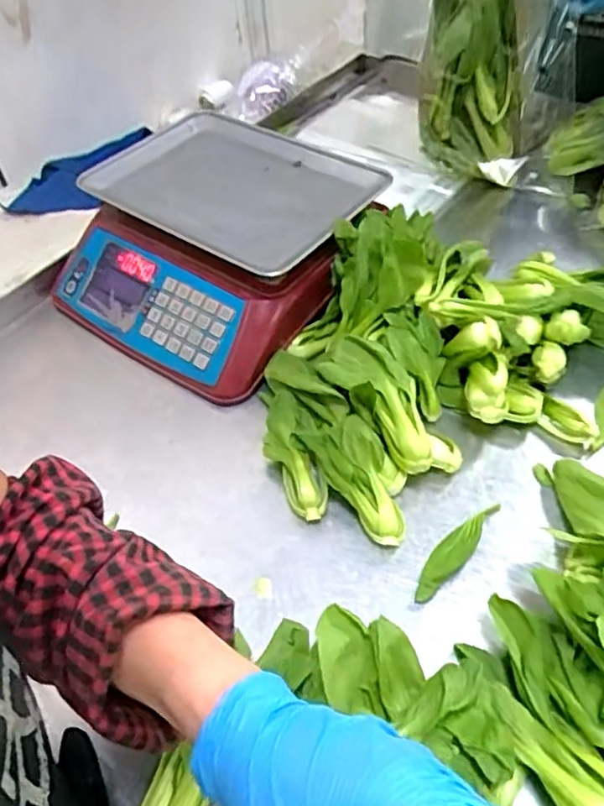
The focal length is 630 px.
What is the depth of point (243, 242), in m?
0.746
